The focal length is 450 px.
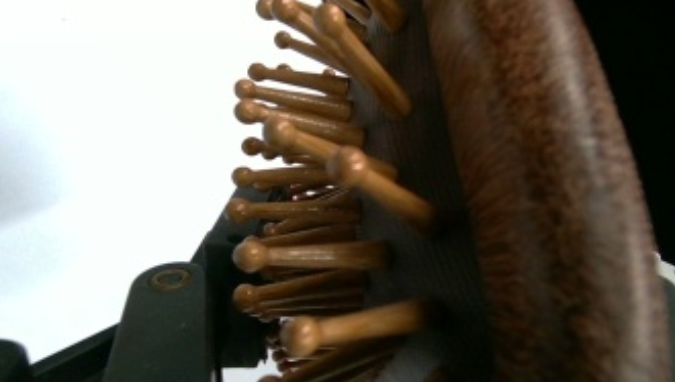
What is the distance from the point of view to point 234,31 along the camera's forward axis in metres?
0.363

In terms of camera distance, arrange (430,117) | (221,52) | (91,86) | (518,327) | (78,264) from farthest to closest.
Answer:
(221,52) > (91,86) > (78,264) > (430,117) > (518,327)

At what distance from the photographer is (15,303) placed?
0.638 feet

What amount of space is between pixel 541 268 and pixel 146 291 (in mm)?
64

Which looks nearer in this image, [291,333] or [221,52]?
[291,333]

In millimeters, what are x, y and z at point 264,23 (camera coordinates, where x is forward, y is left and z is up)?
(398, 64, 147)

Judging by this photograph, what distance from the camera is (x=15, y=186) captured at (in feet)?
0.688

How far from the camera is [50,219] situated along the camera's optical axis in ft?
0.710

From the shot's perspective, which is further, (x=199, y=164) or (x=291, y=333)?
(x=199, y=164)

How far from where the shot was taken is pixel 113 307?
0.738ft

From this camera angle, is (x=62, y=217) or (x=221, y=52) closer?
(x=62, y=217)

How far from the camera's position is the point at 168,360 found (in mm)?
62

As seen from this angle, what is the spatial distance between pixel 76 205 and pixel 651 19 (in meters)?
1.054

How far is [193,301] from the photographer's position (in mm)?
76

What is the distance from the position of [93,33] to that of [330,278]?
0.254 meters

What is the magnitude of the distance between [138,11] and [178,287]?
10.82 inches

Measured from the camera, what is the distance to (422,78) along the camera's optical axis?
0.247 ft

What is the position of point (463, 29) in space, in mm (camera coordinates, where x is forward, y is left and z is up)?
(58, -16, 21)

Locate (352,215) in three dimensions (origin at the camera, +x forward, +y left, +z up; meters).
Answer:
(0.091, -0.003, -0.005)

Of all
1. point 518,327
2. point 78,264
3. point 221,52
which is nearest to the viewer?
point 518,327

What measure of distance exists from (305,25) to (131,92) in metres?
0.221

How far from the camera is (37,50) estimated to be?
23.8cm

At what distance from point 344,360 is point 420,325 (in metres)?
0.018
